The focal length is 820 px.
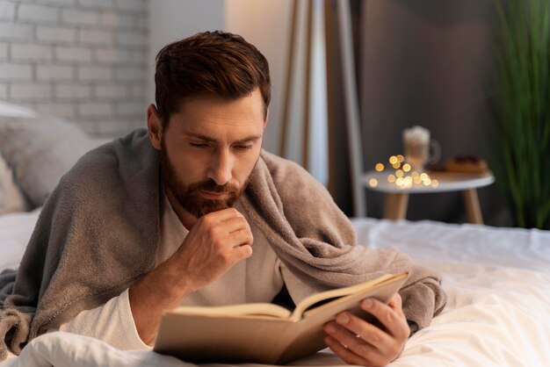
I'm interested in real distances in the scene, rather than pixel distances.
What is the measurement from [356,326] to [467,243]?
3.69 feet

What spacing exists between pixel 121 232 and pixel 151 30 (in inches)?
92.0

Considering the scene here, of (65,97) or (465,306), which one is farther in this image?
(65,97)

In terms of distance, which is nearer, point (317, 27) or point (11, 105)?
point (11, 105)

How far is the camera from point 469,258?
80.9 inches

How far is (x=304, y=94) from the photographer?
148 inches

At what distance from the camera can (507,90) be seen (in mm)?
3842

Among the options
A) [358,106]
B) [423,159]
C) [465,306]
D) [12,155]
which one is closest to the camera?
[465,306]

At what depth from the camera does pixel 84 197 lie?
140 cm

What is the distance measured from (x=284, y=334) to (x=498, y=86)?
3200 mm

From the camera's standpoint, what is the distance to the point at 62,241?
139cm

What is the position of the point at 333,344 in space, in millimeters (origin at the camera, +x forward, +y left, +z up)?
(1179, -84, -231)

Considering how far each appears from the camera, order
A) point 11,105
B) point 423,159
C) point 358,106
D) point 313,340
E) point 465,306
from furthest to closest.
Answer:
point 358,106 → point 423,159 → point 11,105 → point 465,306 → point 313,340

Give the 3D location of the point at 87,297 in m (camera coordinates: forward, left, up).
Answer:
(1.36, 0.31, -0.19)

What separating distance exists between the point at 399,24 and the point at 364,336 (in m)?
3.22

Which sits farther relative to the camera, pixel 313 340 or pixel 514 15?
pixel 514 15

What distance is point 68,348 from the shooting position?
3.57 feet

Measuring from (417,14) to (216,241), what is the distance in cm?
312

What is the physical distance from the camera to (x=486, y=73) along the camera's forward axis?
4008mm

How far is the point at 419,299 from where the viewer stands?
1.47m

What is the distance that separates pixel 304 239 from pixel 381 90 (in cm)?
283

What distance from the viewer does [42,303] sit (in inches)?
52.6

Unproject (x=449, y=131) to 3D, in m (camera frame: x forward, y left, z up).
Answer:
(4.14, -0.88, 0.26)
